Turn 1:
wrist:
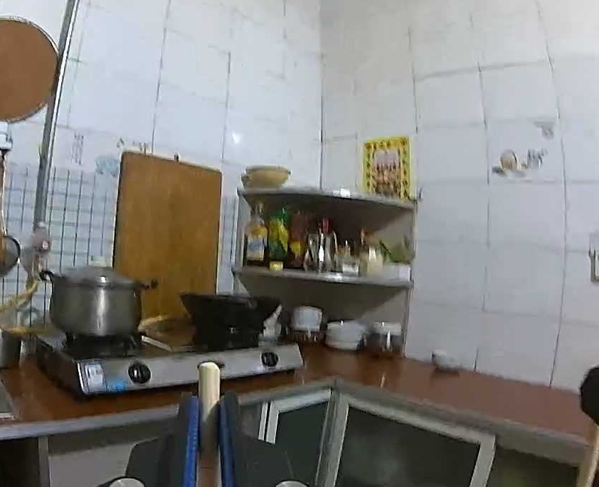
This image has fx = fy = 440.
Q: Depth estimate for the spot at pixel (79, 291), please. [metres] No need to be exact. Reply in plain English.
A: The range from the camera to the spot at pixel (79, 291) is 1.0m.
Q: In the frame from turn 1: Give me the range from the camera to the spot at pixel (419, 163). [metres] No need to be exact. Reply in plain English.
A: The spot at pixel (419, 163) sits 1.8m from the camera.
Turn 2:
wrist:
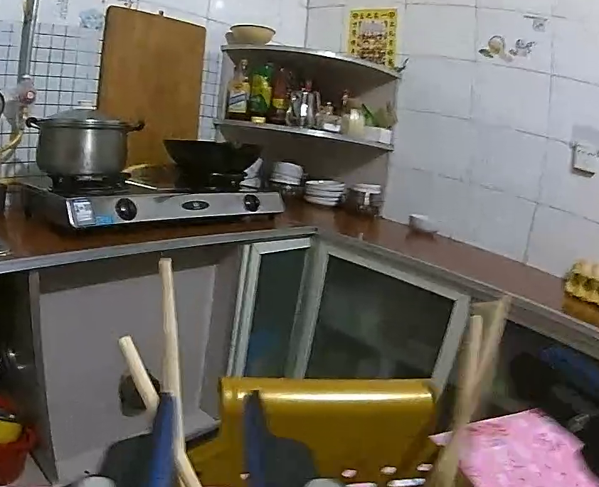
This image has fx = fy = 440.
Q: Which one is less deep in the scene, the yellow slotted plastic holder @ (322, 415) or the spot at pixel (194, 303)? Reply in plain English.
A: Looking at the yellow slotted plastic holder @ (322, 415) and the spot at pixel (194, 303), the camera sits closer to the yellow slotted plastic holder @ (322, 415).
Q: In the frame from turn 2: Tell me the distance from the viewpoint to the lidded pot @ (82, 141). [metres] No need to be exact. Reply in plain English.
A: The lidded pot @ (82, 141) sits 1.0m from the camera.
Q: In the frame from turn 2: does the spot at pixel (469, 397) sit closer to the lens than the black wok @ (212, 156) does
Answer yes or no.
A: Yes
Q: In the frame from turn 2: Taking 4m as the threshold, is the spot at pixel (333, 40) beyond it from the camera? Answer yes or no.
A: No
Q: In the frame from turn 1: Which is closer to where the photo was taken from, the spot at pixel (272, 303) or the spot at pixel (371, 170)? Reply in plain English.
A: Checking the spot at pixel (272, 303) against the spot at pixel (371, 170), the one with less depth is the spot at pixel (272, 303).
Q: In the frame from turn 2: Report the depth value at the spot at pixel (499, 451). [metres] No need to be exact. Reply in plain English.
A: The spot at pixel (499, 451) is at a depth of 0.4m.
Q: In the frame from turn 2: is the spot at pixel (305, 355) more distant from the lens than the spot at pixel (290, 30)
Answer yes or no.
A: No
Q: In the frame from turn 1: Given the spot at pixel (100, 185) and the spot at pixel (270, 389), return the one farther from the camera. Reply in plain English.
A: Of the pair the spot at pixel (100, 185) and the spot at pixel (270, 389), the one farther out is the spot at pixel (100, 185).
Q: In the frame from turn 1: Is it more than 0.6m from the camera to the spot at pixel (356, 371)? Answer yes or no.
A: Yes
